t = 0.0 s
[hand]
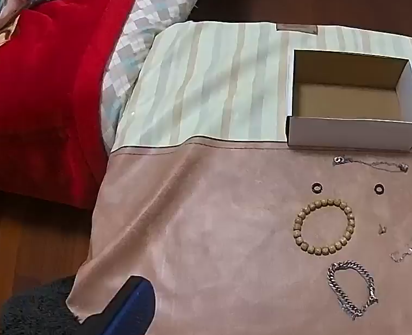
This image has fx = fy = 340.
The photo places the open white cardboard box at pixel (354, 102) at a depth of 46.8 cm.
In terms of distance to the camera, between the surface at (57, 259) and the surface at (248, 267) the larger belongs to the surface at (57, 259).
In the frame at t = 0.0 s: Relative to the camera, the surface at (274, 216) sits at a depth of 41.7 cm.
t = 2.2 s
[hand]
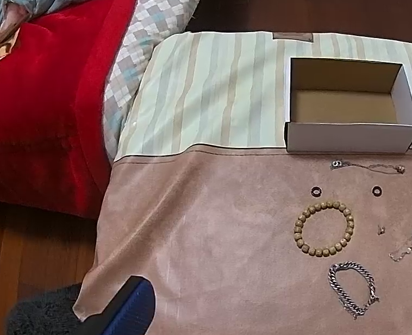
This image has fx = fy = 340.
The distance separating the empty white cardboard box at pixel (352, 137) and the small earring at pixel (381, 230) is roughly 13.0 cm.
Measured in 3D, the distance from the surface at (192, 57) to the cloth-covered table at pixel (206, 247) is 35.0 cm.
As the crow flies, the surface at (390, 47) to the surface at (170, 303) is 57.4 cm.
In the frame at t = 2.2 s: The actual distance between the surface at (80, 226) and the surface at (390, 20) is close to 146.2 cm.
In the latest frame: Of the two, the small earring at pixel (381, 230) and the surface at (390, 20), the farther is the surface at (390, 20).
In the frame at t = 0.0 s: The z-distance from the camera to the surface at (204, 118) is 49.8 cm.
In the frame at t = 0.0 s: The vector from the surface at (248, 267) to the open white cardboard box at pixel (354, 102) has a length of 29.3 cm.
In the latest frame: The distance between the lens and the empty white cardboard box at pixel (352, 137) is 41.4 cm.
